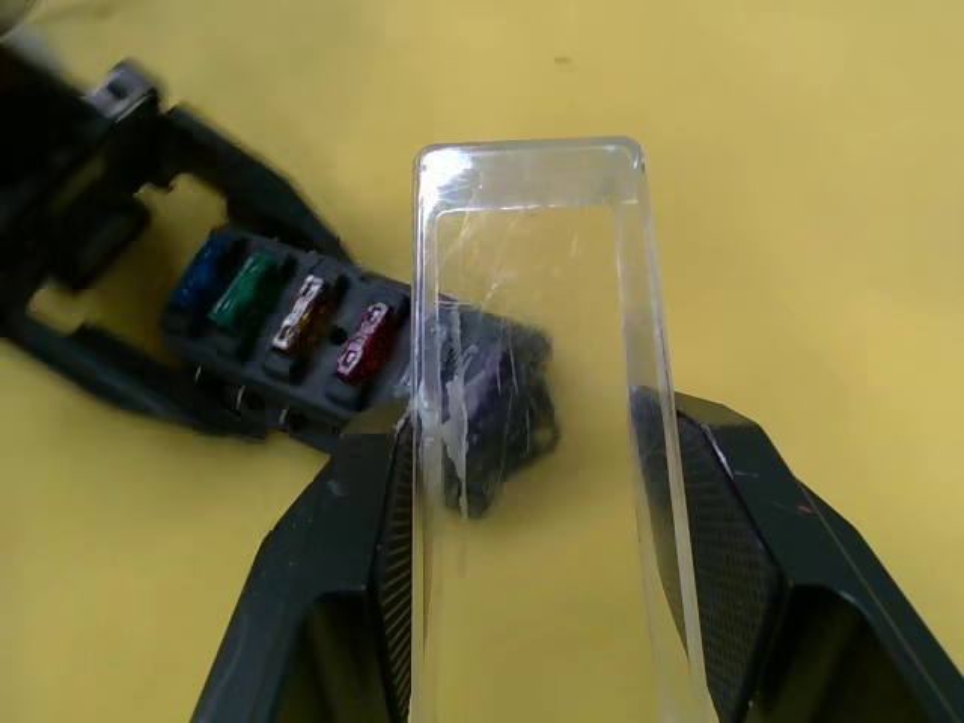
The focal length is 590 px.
> Judging by the image, how wide do you think the red fuse is?
I'd say 1.0 centimetres.
> Give me the longest visible dimension of the red fuse.
I'd say 2.2 centimetres.
